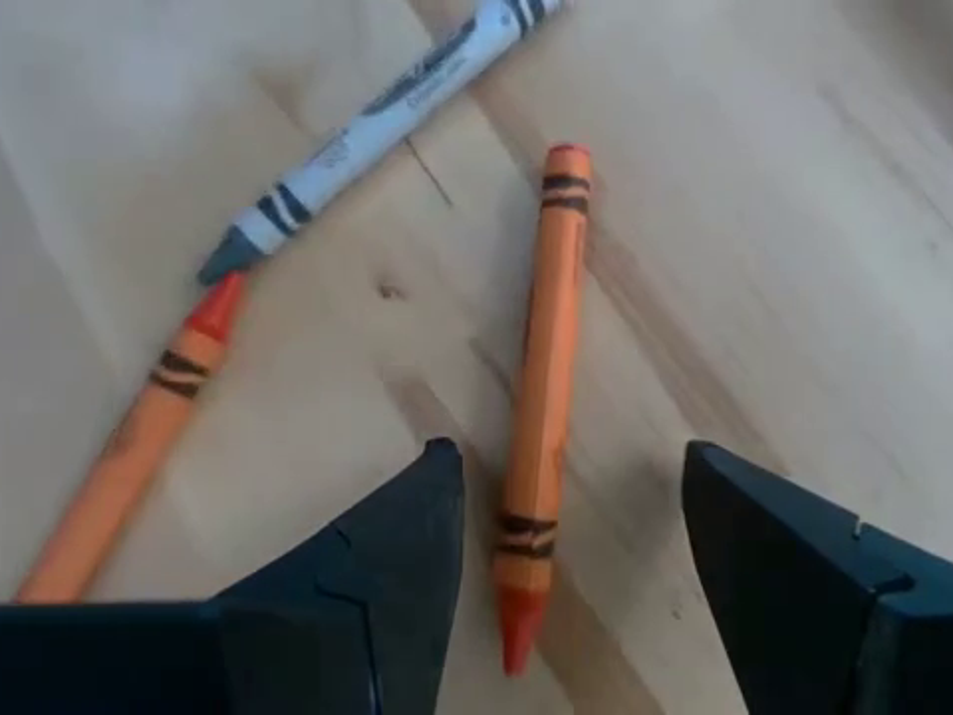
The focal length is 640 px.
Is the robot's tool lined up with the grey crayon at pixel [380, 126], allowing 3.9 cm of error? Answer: no
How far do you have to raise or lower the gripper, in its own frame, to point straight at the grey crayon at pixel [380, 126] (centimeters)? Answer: 5.4 cm up
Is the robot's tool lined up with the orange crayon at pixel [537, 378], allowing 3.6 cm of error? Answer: yes
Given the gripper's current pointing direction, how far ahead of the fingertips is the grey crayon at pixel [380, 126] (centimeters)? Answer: roughly 3.5 cm
